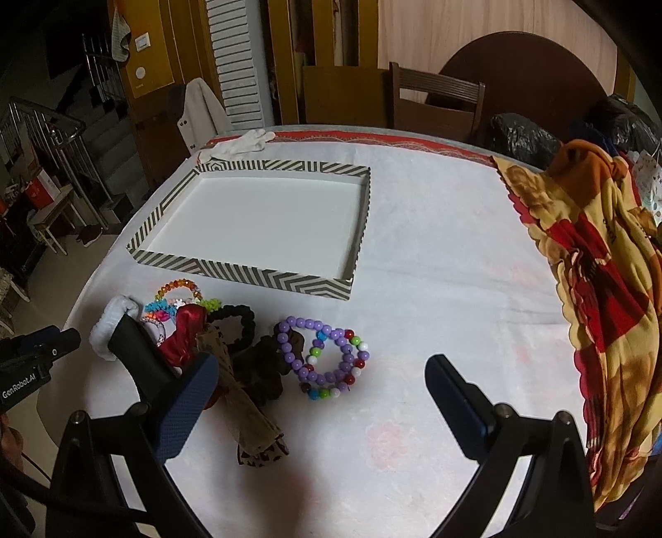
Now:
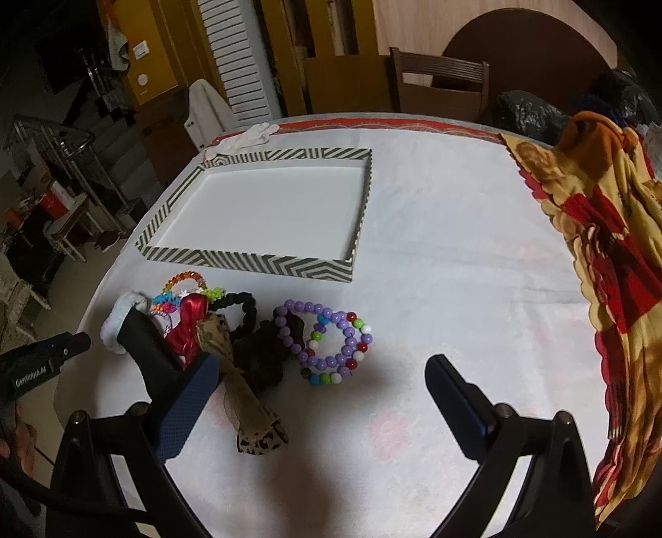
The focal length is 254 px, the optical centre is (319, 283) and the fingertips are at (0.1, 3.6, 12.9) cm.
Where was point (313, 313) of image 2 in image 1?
[312, 329]
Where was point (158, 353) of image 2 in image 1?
[152, 361]
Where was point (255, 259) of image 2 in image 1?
[255, 273]
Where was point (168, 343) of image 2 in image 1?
[162, 353]
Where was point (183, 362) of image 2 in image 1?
[178, 373]
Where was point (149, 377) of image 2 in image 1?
[143, 385]
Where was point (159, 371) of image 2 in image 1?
[154, 379]
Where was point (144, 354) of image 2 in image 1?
[137, 361]
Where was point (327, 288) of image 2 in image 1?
[325, 305]
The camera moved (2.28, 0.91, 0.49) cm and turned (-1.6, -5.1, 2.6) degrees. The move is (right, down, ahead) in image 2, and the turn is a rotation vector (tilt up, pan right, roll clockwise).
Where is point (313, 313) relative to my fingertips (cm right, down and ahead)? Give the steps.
Same point in image 1: (312, 329)
Lens distortion: small
With the camera's turn undone = (312, 329) rotated by (1.6, 5.1, -2.6) degrees = (337, 322)
Shift in x = 337 - 313 = 24 px
Pixels from centre = 337 - 319 = 18 px
Depth = (focal length · move right - pixels from centre · move ahead) / shift = (254 · 2.28 - 18 · 0.49) / 24 = (579.12 - 8.82) / 24 = 570.3 / 24 = 23.8 cm
Right of the camera = (x - centre x) · depth / focal length = (313 - 319) · 23.8 / 254 = -0.6 cm
Down from the camera = (y - centre y) · depth / focal length = (313 - 283) · 23.8 / 254 = 2.8 cm
From the fingertips = (right, down, depth) - fingertips = (-0.6, 2.8, 23.8) - (0.1, 3.6, 12.9) = (-0.7, -0.8, 10.9) cm
If I closed now, would that point be between the fingertips? no
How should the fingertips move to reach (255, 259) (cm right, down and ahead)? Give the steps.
Same point in image 1: (255, 273)
Lens distortion: small
With the camera's turn undone = (255, 273) rotated by (1.6, 5.1, -2.6) degrees = (278, 268)
Shift in x = 278 - 255 = 23 px
Pixels from centre = 278 - 319 = -41 px
Depth = (focal length · move right - pixels from centre · move ahead) / shift = (254 · 2.28 - (-41) · 0.49) / 23 = (579.12 - (-20.09)) / 23 = 599.21 / 23 = 26.1 cm
Right of the camera ≈ -6.8 cm
Down from the camera ≈ -2.5 cm
From the fingertips = (right, down, depth) - fingertips = (-6.8, -2.5, 26.1) - (0.1, 3.6, 12.9) = (-6.9, -6.1, 13.2) cm
If I closed now, would that point be between the fingertips? no
